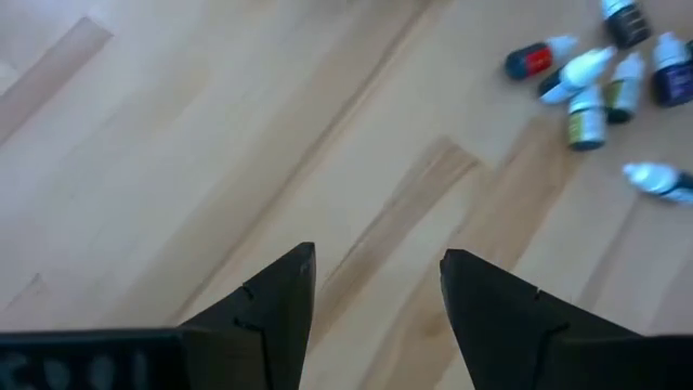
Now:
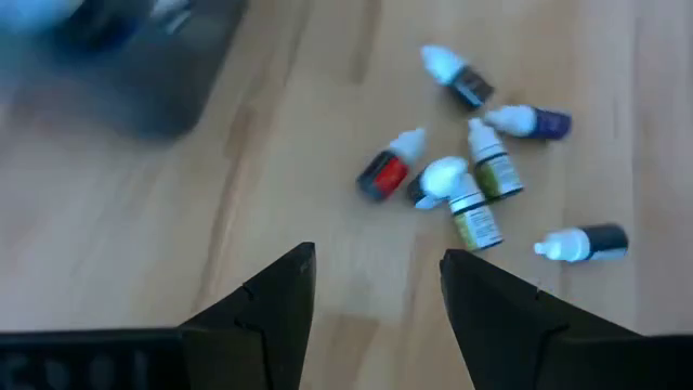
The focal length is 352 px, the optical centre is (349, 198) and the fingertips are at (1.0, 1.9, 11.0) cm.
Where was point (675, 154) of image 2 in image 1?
out of view
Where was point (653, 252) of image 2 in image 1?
out of view
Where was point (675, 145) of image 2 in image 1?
out of view
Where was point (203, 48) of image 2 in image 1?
out of view
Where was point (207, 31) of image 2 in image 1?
out of view
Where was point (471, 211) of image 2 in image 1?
[589, 111]
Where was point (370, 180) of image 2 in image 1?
[522, 56]
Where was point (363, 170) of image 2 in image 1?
[517, 50]
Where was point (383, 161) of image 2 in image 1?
[537, 48]
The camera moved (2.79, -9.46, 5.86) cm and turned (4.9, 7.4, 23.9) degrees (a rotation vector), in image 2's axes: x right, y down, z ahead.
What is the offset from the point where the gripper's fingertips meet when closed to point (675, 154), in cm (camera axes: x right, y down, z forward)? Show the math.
Same point in image 1: out of view, so can't triangulate
Estimated depth ≈ 23.2 cm
Right of the camera ≈ 21.8 cm
Down from the camera ≈ -2.9 cm
From the fingertips = (right, down, depth) - fingertips = (21.8, -2.9, 23.2) - (1.0, 1.9, 11.0) = (20.8, -4.8, 12.2) cm
Between the fingers? no
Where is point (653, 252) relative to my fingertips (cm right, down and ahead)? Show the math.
Same point in image 1: out of view, so can't triangulate
Estimated depth ≈ 21.2 cm
Right of the camera ≈ 18.6 cm
Down from the camera ≈ 3.3 cm
From the fingertips = (right, down, depth) - fingertips = (18.6, 3.3, 21.2) - (1.0, 1.9, 11.0) = (17.6, 1.4, 10.2) cm
Between the fingers? no
